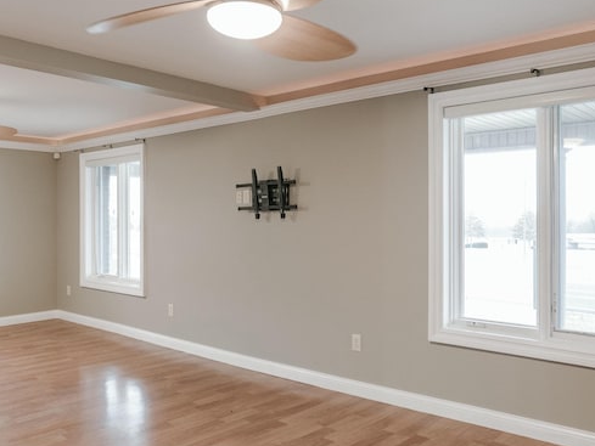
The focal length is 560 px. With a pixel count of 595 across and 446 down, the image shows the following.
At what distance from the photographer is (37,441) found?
339 cm

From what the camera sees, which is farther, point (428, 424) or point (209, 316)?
point (209, 316)

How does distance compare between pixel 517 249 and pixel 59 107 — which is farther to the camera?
pixel 59 107

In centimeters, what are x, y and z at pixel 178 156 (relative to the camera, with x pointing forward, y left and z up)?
(572, 122, 69)

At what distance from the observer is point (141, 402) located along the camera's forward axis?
13.4ft

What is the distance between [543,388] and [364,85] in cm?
235

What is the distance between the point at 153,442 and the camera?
3348 millimetres

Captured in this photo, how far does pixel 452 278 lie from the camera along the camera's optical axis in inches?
149

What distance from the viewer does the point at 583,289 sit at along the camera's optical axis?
3.27 m

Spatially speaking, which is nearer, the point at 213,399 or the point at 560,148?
the point at 560,148

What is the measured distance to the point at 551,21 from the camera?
116 inches

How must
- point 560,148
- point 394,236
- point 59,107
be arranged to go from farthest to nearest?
point 59,107, point 394,236, point 560,148

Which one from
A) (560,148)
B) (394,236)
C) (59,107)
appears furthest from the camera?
(59,107)

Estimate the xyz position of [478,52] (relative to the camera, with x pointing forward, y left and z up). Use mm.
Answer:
(3487, -1152, 1082)

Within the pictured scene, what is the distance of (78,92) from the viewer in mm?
4652

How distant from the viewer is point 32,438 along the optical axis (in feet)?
11.3

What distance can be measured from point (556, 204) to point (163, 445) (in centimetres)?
274

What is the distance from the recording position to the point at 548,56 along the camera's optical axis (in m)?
3.18

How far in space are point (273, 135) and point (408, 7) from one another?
218 centimetres

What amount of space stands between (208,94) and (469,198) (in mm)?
2112

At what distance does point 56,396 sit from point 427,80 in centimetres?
355

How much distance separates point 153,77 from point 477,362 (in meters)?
2.94

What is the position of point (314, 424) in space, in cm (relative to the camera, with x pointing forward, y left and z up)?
(364, -11, -131)
